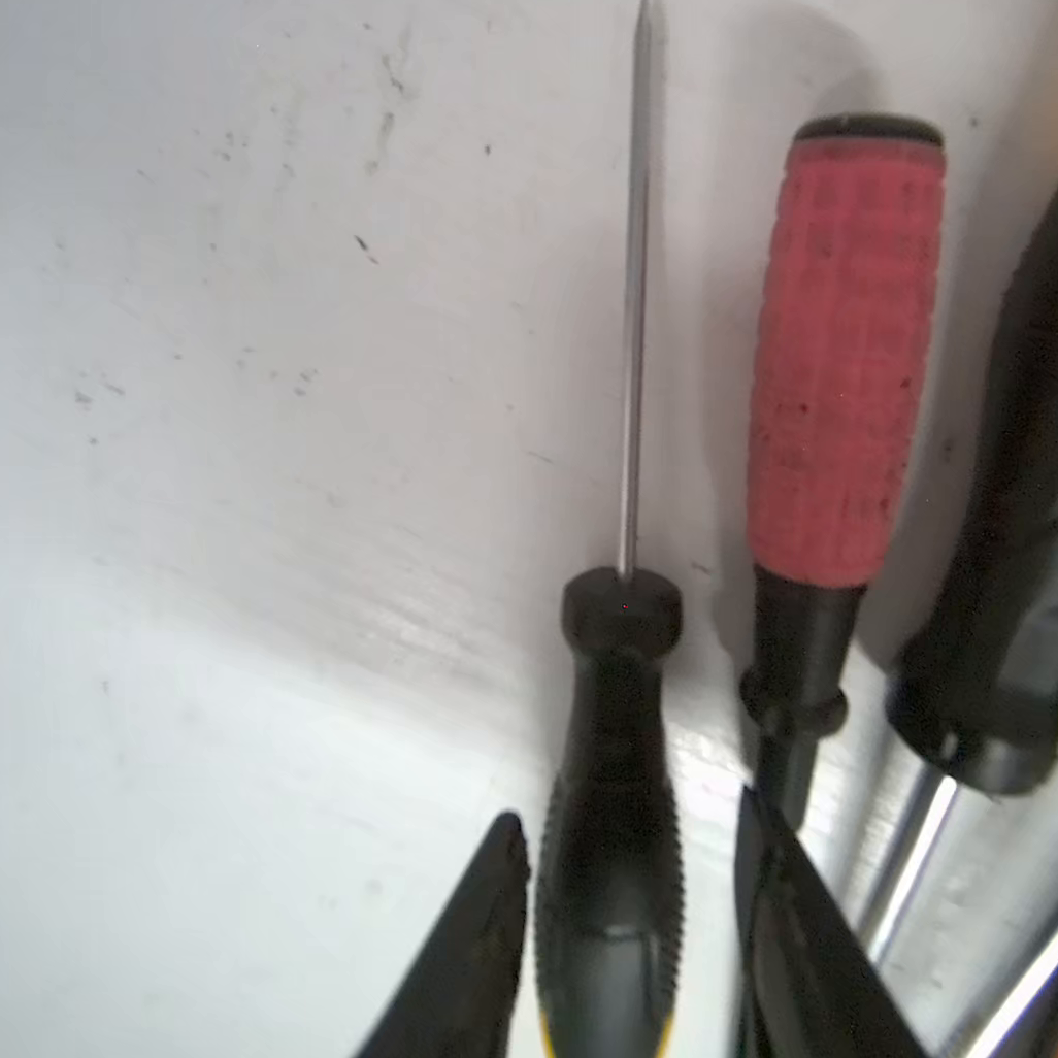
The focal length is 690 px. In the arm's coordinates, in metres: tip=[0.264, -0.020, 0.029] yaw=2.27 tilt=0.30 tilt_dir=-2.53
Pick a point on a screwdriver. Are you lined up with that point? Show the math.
Screwdriver: pixel (612, 872)
Where the gripper would land: (632, 838)
Error right in the picture ≈ -0.002 m
Error up in the picture ≈ 0.001 m
Picture right, in the arm's axes = (cos(yaw), sin(yaw)) = (cos(2.27), sin(2.27)) = (-0.644, 0.765)
Picture up, in the arm's axes = (-sin(yaw), cos(yaw)) = (-0.765, -0.644)
Move = error right · picture right + error up · picture up = -0.002 · (-0.644, 0.765) + 0.001 · (-0.765, -0.644) = (0.001, -0.002) m
Goal = tip + move = (0.264, -0.020) + (0.001, -0.002) = (0.265, -0.022) m
Distance to move = √(0.001² + (-0.002)²) = 0.002 m
Lined up (within 0.02 m)? 0.002 < 0.02, so yes
